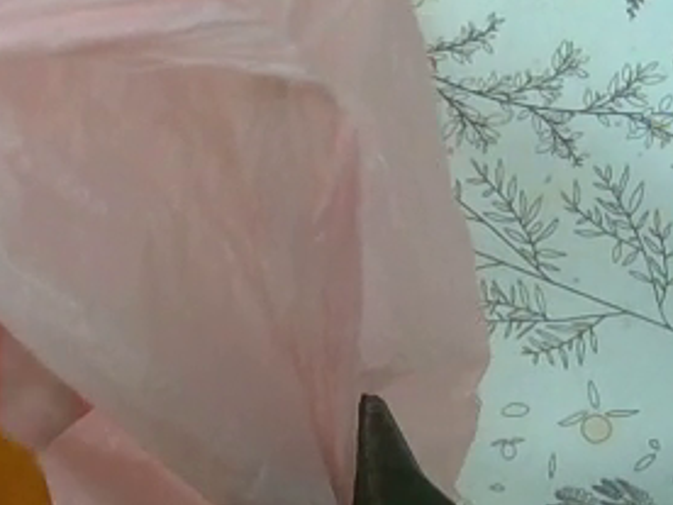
Estimate depth: the spot at (549, 191). Reply in plain English.

Close to 28.2cm.

How far does the spot at (605, 347) lie from the point of view of this shot? Reply in plain English.

28.9cm.

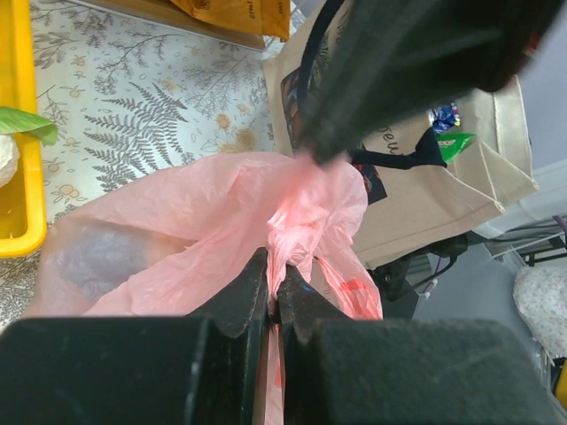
Estimate depth: the spot at (207, 144). Reply in plain English.

Close to 43.5cm.

How far does the spot at (182, 83) lie from the point of view of this shot? Reply in plain English.

44.1cm.

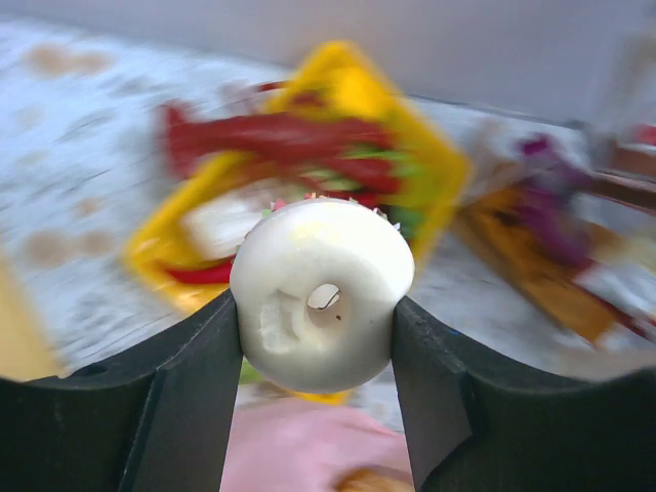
Estimate depth: the spot at (135, 121). Reply in plain English.

Close to 43.7cm.

How far does the spot at (58, 193) lie from the point of view of this shot? Reply in plain English.

38.8cm.

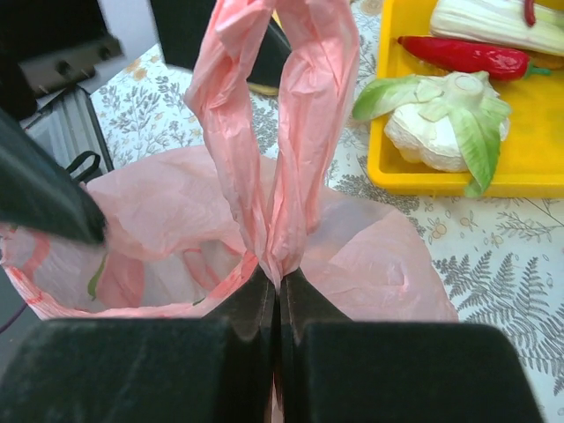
Estimate depth: the spot at (174, 144). Reply in plain English.

Close to 52.4cm.

How far does the spot at (467, 174) lie from the point of view of this shot? Reply in plain English.

30.3cm.

